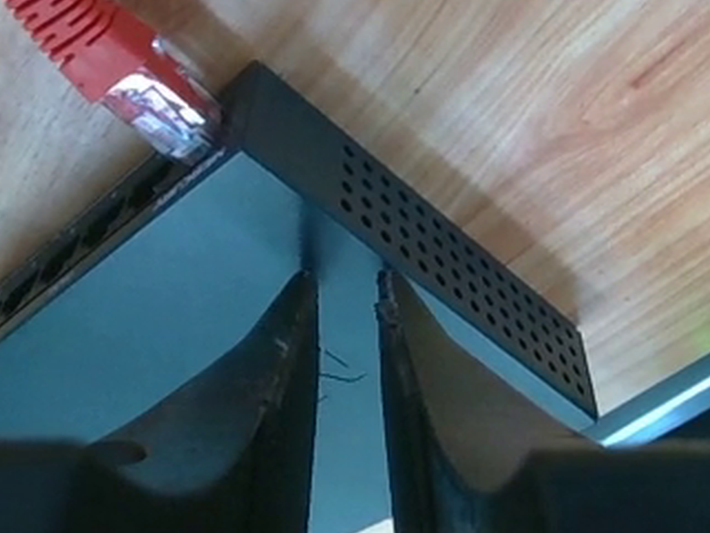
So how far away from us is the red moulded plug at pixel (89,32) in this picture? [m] about 0.129 m
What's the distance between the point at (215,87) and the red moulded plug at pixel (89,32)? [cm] about 3.0 cm
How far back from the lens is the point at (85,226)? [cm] about 16.8 cm
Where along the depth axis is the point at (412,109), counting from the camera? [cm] about 15.6 cm
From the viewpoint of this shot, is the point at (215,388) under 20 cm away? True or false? true
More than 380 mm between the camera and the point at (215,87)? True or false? false
